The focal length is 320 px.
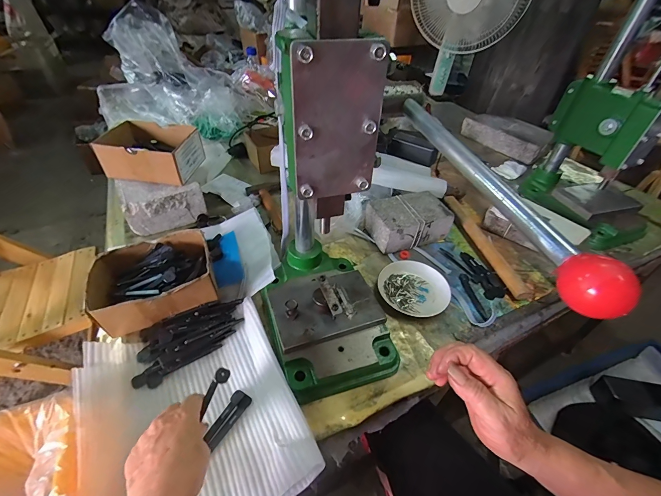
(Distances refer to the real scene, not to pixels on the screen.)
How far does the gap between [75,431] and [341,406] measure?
29.5cm

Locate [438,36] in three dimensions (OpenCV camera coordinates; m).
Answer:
(0.434, -0.848, 1.262)

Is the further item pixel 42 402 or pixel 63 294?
pixel 63 294

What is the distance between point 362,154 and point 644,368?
32.68 inches

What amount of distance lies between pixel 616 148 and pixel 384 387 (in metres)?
0.631

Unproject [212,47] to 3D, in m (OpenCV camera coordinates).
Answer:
(-0.877, -1.491, 2.347)

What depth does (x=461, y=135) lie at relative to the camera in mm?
1047

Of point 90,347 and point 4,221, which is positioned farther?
point 4,221

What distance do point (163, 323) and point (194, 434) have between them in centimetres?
21.3

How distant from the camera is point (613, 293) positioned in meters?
0.165

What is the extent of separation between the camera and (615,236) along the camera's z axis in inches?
25.09

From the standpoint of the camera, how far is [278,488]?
0.311 metres

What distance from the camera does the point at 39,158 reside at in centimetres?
191.8

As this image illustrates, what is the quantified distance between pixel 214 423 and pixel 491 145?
1.000 meters

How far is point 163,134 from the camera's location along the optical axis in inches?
25.98

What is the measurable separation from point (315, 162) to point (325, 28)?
9.8 cm

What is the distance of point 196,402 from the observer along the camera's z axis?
0.335 metres

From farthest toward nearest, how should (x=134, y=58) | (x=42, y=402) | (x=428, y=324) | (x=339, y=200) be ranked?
(x=134, y=58), (x=428, y=324), (x=42, y=402), (x=339, y=200)

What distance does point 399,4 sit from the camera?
1.503 m

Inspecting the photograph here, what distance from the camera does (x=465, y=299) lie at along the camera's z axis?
53.6cm

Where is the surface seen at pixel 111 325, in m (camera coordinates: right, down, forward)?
(-0.304, 0.107, 0.437)

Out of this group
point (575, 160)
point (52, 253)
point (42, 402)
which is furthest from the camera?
point (52, 253)

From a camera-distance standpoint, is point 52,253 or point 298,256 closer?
point 298,256
